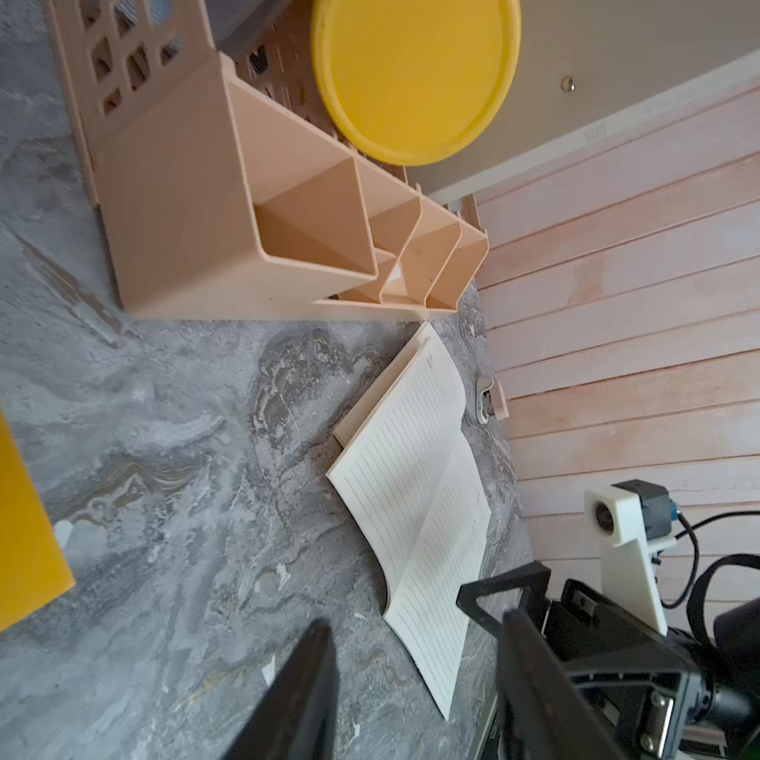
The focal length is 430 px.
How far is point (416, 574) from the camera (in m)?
0.382
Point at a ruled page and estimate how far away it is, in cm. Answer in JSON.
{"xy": [423, 615], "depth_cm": 38.3}
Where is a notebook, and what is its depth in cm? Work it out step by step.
Location: (406, 476)
Edge pixels: (383, 371), (452, 696)
Span in pixels = √((452 − 383)² + (696 − 371)²) = 332 px
True span ≈ 29.4 cm
Depth = focal length × true span / span in pixels = 430 × 29.4 / 332 = 38.1 cm
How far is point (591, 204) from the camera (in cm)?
65.0
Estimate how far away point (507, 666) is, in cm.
8.6
